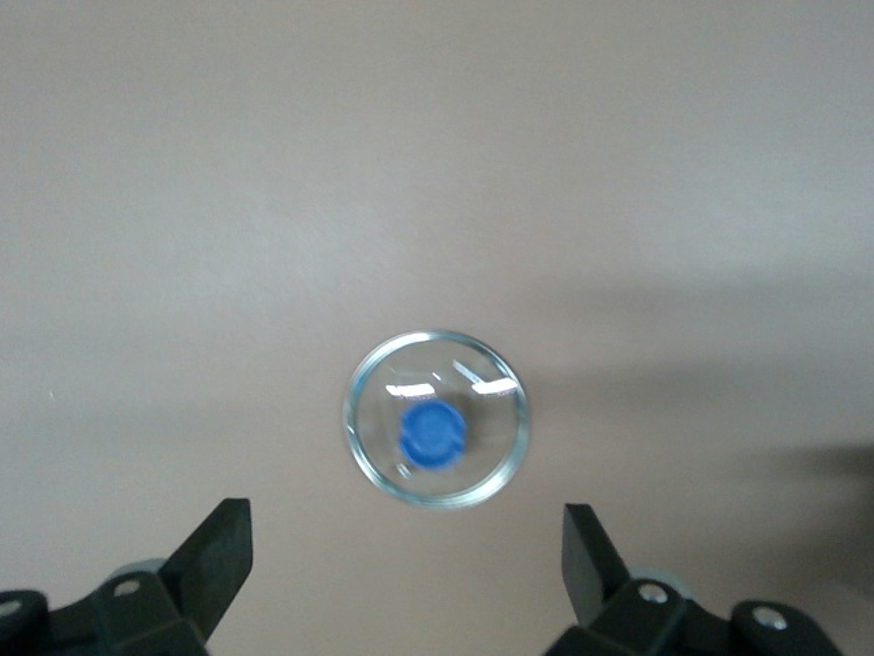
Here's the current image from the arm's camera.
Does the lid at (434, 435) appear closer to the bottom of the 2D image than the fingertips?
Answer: no
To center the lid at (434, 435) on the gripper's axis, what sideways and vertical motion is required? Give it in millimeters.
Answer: right: 4 mm; down: 50 mm
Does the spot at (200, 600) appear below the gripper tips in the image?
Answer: yes
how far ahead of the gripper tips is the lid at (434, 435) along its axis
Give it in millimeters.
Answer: 286 mm
